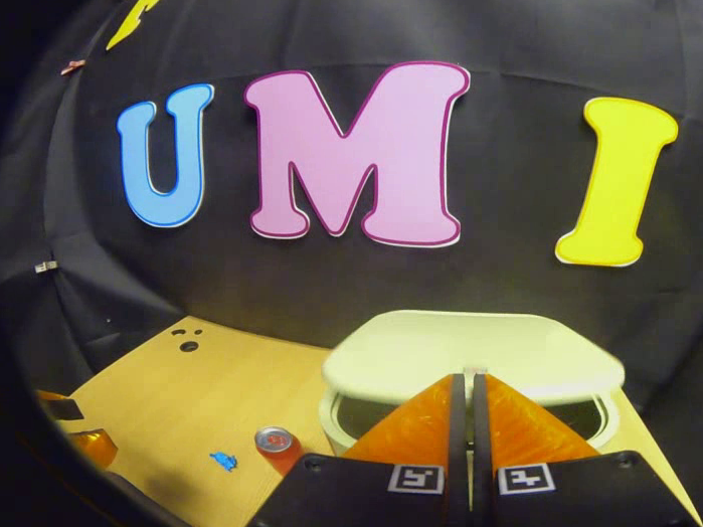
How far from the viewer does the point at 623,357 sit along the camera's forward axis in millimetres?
461

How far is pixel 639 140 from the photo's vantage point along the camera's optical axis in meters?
0.282

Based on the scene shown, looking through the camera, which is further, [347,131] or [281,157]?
[281,157]

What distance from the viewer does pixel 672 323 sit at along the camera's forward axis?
0.384 metres

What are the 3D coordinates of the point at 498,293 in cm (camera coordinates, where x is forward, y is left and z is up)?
(48.0, -23.4, -5.8)

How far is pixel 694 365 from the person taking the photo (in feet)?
1.154

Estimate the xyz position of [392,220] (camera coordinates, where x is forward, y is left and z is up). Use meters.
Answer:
(0.474, -0.060, 0.072)

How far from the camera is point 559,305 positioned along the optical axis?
45.7 cm

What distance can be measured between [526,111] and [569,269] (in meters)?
0.286

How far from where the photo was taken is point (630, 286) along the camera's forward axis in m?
0.392

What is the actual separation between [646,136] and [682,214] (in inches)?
6.68

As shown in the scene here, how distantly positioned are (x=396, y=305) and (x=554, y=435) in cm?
48.0

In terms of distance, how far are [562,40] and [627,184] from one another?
0.263 m

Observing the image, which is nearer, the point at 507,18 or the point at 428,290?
the point at 507,18

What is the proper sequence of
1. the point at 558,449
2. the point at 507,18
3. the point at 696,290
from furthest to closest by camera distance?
the point at 696,290, the point at 507,18, the point at 558,449

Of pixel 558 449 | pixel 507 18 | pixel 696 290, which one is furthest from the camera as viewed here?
pixel 696 290

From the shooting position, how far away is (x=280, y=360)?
2.340ft

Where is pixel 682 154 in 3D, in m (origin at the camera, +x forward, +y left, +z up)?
(0.259, -0.472, 0.186)

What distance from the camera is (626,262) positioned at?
1.232ft

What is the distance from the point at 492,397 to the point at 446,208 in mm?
364

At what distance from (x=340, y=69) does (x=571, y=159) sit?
0.365 metres

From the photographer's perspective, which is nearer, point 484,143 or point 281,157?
point 484,143

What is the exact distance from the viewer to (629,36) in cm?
21.3
